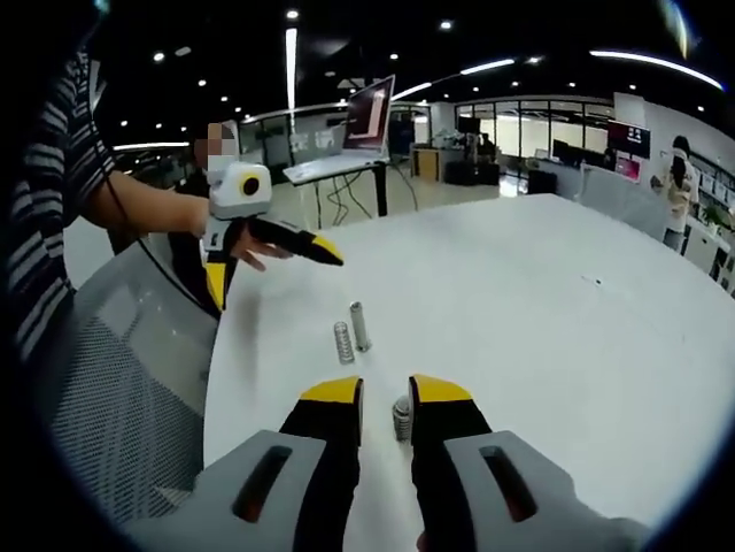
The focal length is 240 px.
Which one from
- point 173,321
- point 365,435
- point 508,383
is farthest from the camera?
point 173,321

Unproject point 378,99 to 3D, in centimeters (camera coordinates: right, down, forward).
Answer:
(0.3, -49.7, 57.0)

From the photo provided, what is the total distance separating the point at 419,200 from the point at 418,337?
12.027ft

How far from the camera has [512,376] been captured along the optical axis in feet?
0.645

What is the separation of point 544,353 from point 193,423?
1.312 ft

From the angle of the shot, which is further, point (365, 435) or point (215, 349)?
point (215, 349)

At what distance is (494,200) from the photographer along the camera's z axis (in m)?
0.744

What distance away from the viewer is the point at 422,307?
0.309 metres

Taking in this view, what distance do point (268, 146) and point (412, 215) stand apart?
5.453 m

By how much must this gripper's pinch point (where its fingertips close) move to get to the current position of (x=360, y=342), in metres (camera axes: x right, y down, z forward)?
(-0.022, 0.011, 0.124)

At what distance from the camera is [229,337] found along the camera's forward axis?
0.280 metres

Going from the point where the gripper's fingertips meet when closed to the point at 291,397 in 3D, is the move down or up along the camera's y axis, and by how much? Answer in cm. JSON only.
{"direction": "down", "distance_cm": 5.8}

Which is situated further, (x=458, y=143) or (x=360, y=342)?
(x=458, y=143)

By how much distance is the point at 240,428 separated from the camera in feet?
0.549

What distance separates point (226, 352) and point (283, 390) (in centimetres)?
10.9

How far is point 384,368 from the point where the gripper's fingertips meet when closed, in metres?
0.110

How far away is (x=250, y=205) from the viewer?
0.753ft

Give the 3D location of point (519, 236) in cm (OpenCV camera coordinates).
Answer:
(32.2, -8.4, 48.1)

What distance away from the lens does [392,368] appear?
0.229m

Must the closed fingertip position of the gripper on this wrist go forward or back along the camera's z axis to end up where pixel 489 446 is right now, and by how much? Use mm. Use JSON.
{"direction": "back", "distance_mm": 75}

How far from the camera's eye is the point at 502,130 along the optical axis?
4469 millimetres

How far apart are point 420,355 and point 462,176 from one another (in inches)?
198.55

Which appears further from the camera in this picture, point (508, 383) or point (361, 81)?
point (361, 81)

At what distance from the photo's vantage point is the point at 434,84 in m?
4.464

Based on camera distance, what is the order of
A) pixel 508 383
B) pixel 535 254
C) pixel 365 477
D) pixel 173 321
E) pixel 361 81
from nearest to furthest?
pixel 365 477 < pixel 508 383 < pixel 173 321 < pixel 535 254 < pixel 361 81

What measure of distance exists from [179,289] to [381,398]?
1.000 feet

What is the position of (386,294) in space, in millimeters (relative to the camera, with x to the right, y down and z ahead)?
(13, 30, 342)
